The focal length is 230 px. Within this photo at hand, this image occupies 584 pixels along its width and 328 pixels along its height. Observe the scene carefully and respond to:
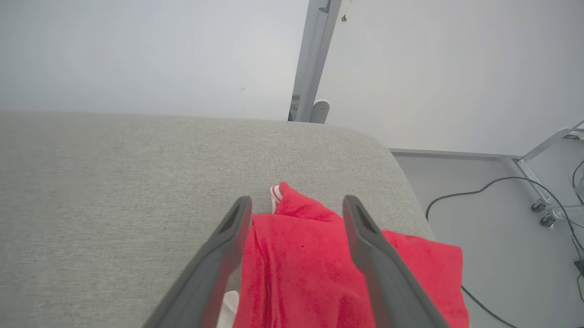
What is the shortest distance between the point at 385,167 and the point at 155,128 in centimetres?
34.0

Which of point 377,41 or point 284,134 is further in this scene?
point 377,41

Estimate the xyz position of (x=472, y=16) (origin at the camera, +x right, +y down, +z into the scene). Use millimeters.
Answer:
(439, -361, 528)

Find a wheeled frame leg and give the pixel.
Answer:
(532, 176)

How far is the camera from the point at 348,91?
0.630 metres

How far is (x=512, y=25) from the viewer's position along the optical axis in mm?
553

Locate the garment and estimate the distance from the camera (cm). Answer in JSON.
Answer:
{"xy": [301, 259], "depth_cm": 19.2}

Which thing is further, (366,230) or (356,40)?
(356,40)

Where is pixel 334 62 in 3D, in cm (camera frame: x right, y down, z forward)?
(10.4, -25.0, 55.3)

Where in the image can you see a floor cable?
(479, 191)

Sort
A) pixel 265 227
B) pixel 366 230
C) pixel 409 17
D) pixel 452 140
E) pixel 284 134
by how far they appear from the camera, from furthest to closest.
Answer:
pixel 452 140 > pixel 409 17 > pixel 284 134 > pixel 265 227 > pixel 366 230

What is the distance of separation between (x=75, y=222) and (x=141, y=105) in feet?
1.137

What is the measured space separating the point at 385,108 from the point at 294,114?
28.9 centimetres

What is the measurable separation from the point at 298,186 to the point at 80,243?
22.2 centimetres

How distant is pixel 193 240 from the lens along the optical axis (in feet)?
0.712

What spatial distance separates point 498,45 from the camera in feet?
1.950

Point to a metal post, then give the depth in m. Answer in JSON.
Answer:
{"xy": [314, 58], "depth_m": 0.530}

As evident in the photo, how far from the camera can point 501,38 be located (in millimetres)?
580

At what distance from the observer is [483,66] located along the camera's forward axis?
2.104ft

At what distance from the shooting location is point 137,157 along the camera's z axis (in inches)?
10.51

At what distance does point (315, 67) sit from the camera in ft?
1.796
